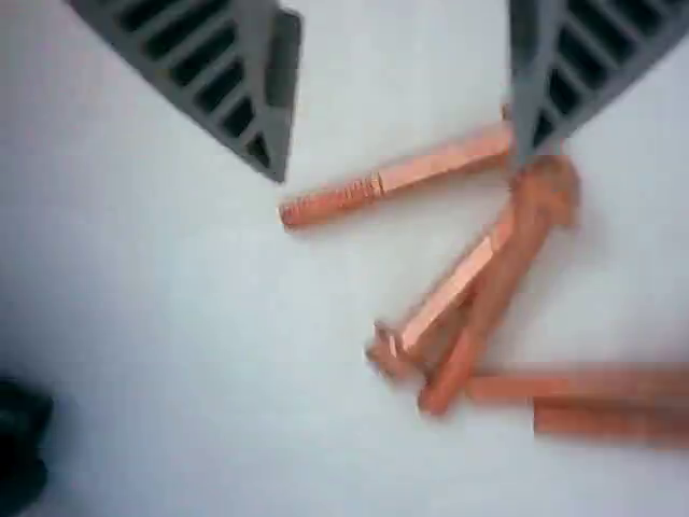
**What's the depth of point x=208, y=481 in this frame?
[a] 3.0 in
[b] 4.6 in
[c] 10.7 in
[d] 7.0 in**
[c]

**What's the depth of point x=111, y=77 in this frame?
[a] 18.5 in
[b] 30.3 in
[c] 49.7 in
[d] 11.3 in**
[d]

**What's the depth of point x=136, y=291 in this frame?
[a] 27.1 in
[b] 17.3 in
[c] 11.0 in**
[c]

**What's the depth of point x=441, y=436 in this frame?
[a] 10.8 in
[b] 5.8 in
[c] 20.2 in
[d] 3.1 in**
[a]

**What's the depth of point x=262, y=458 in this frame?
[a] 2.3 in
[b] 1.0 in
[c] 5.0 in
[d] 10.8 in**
[d]

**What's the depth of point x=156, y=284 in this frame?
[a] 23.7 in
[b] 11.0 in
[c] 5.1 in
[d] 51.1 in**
[b]

